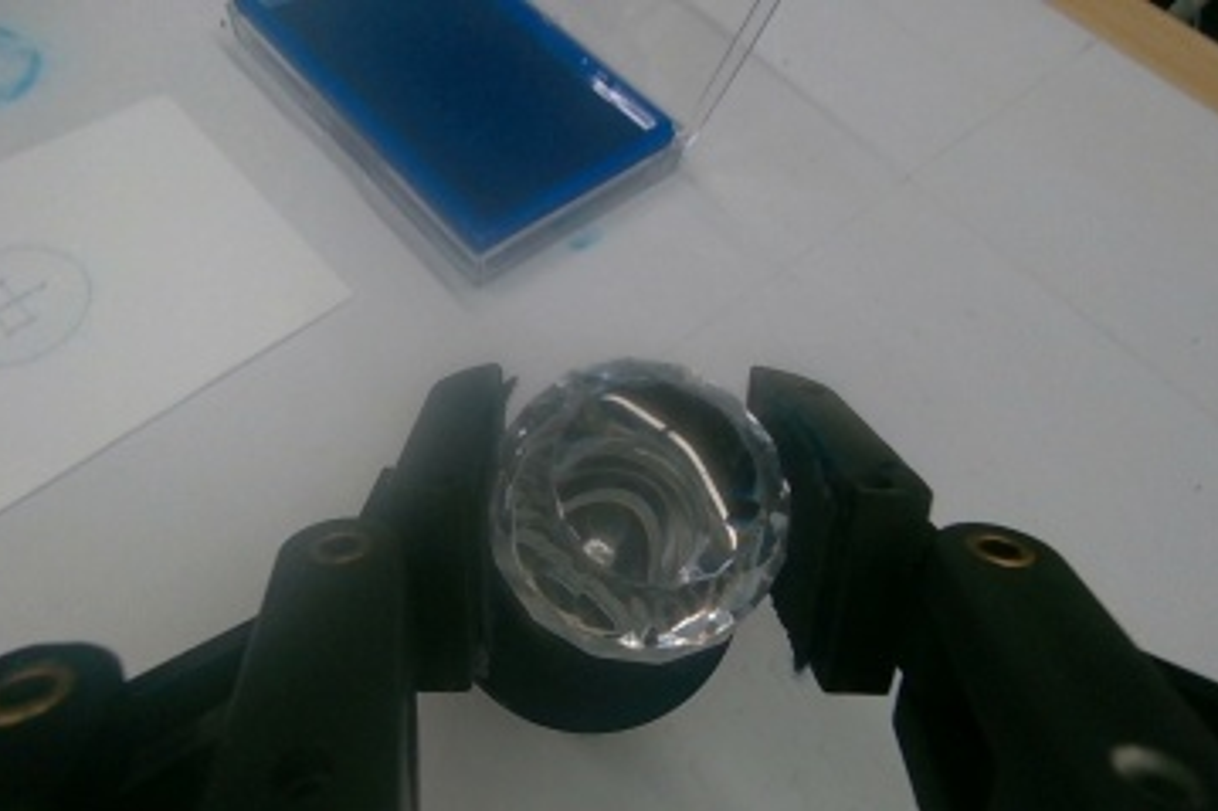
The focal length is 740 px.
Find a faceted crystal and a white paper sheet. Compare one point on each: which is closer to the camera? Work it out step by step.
Faceted crystal: pixel (639, 500), depth ≈ 8.9 cm
White paper sheet: pixel (83, 279), depth ≈ 20.4 cm
Comparison: 8.9 < 20.4
Answer: faceted crystal
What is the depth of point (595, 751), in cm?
16.3
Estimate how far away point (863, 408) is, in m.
0.22
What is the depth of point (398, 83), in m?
0.24
